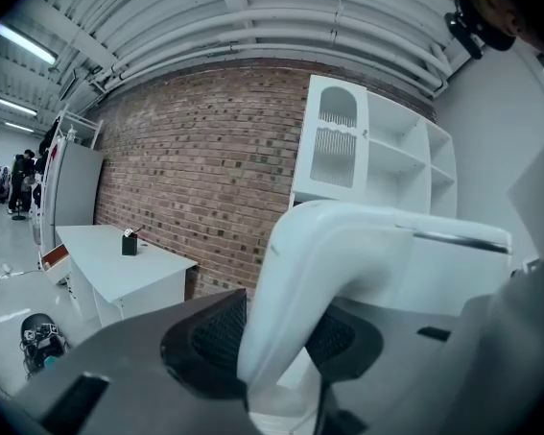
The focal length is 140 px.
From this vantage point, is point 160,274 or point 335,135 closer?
point 335,135

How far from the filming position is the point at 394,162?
649 mm

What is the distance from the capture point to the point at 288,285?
0.199 feet

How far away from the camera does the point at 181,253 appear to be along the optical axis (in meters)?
0.958

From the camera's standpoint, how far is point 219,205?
36.96 inches

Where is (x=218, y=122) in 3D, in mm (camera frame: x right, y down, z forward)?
(-411, -731, 954)

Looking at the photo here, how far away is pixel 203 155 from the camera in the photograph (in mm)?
958

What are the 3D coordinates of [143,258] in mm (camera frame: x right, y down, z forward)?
(-811, 263, 716)

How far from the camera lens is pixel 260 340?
0.062 meters

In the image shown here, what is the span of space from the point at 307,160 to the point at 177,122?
3.965 ft

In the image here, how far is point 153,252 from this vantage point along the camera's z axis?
86.4 centimetres

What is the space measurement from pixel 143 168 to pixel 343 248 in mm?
1594

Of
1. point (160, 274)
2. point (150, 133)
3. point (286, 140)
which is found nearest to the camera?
point (160, 274)

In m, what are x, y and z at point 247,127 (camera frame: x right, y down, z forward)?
(-0.178, -0.650, 0.933)

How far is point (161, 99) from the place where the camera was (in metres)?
1.021

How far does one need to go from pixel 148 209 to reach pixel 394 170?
1844 mm

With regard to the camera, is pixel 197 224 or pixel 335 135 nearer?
pixel 335 135

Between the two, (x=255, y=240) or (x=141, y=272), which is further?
(x=255, y=240)

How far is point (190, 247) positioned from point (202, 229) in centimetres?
17.4

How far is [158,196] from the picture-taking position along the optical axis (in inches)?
38.87

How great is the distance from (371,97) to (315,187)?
66.4 centimetres

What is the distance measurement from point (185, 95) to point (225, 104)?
50.5cm

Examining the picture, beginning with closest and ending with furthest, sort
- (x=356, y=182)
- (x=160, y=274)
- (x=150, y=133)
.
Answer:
(x=356, y=182) < (x=160, y=274) < (x=150, y=133)
